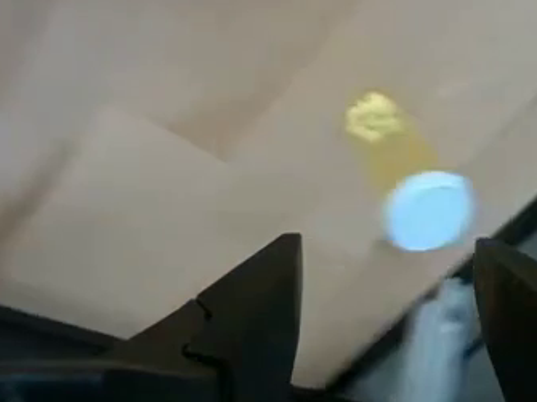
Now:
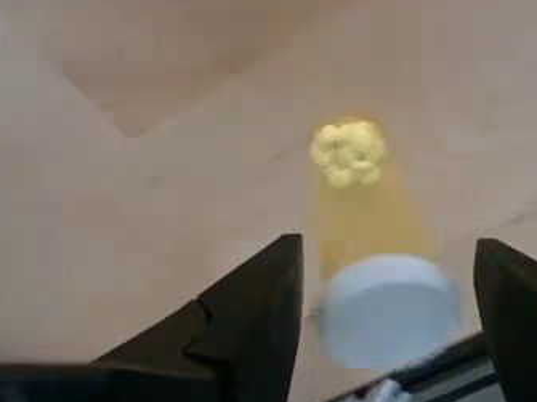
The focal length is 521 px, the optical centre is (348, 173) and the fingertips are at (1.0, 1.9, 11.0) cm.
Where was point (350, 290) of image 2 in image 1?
[400, 204]
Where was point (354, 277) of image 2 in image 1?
[398, 194]
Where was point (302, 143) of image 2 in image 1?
[339, 123]
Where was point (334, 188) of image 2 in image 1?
[370, 143]
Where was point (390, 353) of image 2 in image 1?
[436, 234]
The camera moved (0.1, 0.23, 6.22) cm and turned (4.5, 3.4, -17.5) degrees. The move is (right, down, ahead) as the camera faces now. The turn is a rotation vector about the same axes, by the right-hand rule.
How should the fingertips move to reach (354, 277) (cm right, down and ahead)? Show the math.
Match in image 1: (398, 194)
Lens distortion: small, but the parallax is too slight for a reliable depth
Depth ≈ 9.0 cm
Right of the camera = (x - centre x) × depth / focal length = (354 - 348) × 9.0 / 521 = 0.1 cm
Down from the camera = (y - centre y) × depth / focal length = (277 - 173) × 9.0 / 521 = 1.8 cm
From the fingertips = (right, down, depth) - fingertips = (0.1, 1.8, 9.0) - (1.0, 1.9, 11.0) = (-0.9, -0.1, -2.0) cm
Between the fingers? yes
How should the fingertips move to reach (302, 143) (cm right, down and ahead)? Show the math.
Match in image 1: (339, 123)
Lens distortion: small
Corrected for the turn = (339, 123) rotated by (-4.5, -3.4, 17.5) degrees = (318, 158)
Parallax in x = 318 - 302 = 16 px
Pixels from centre = 318 - 348 = -30 px
Depth = (focal length × move right - pixels from centre × move ahead) / parallax = (521 × 0.1 - (-30) × 6.22) / 16 = (52.1 - (-186.6)) / 16 = 238.7 / 16 = 14.9 cm
Right of the camera = (x - centre x) × depth / focal length = (302 - 348) × 14.9 / 521 = -1.3 cm
Down from the camera = (y - centre y) × depth / focal length = (143 - 173) × 14.9 / 521 = -0.9 cm
From the fingertips = (right, down, depth) - fingertips = (-1.3, -0.9, 14.9) - (1.0, 1.9, 11.0) = (-2.3, -2.8, 3.9) cm
Between the fingers? no
